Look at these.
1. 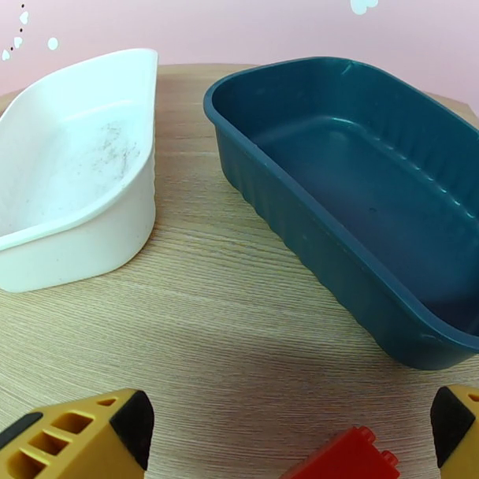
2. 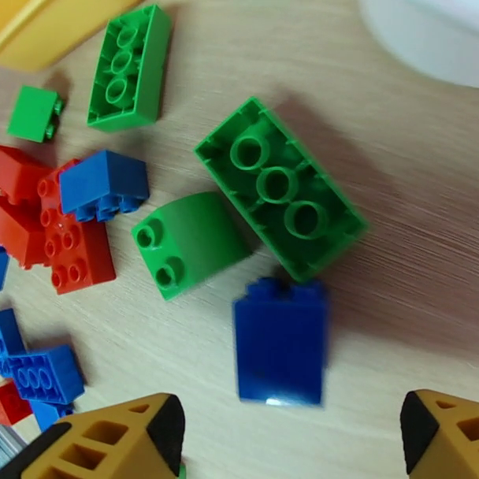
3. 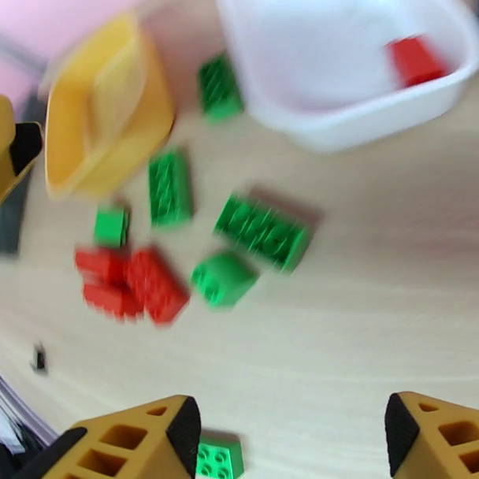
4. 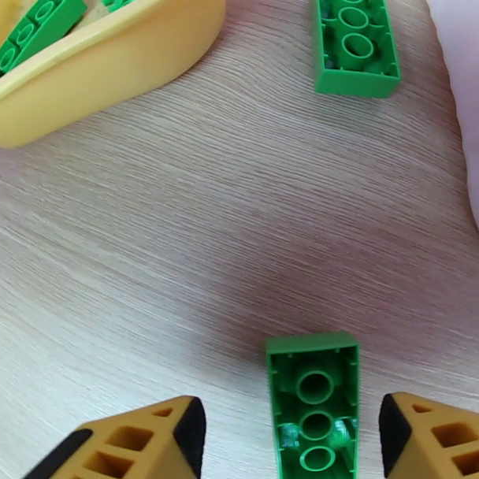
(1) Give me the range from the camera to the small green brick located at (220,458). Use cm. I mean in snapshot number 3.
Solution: Around 21.5 cm
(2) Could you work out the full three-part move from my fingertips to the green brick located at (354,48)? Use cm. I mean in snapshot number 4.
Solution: 2.6 cm to the right, 10.5 cm up, 8.2 cm forward
